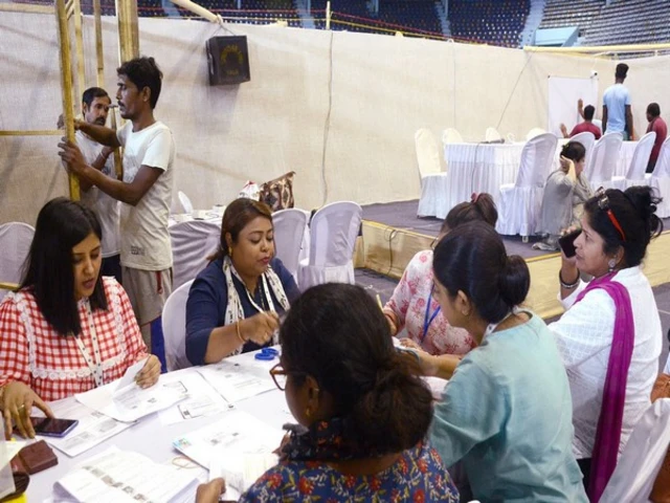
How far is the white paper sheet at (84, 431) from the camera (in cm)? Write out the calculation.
Opposite edges: (52, 404), (119, 433)
True size ≈ 18.0 cm
Size in the image = √((119 - 52)² + (433 - 404)²) = 73 px
Focal length ≈ 620 px
Depth = focal length · true size / size in the image = 620 · 18.0 / 73 = 152.9 cm
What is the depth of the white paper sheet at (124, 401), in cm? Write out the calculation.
Opposite edges: (79, 402), (187, 390)
True size ≈ 29.3 cm
Size in the image = √((187 - 79)² + (402 - 390)²) = 109 px
Depth = focal length · true size / size in the image = 620 · 29.3 / 109 = 166.7 cm
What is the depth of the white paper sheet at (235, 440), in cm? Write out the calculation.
Opposite edges: (182, 455), (278, 428)
True size ≈ 23.8 cm
Size in the image = √((278 - 182)² + (455 - 428)²) = 100 px
Depth = focal length · true size / size in the image = 620 · 23.8 / 100 = 147.6 cm
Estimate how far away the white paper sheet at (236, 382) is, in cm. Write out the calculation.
Opposite edges: (198, 369), (275, 388)
True size ≈ 23.5 cm
Size in the image = √((275 - 198)² + (388 - 369)²) = 79 px
Depth = focal length · true size / size in the image = 620 · 23.5 / 79 = 184.4 cm
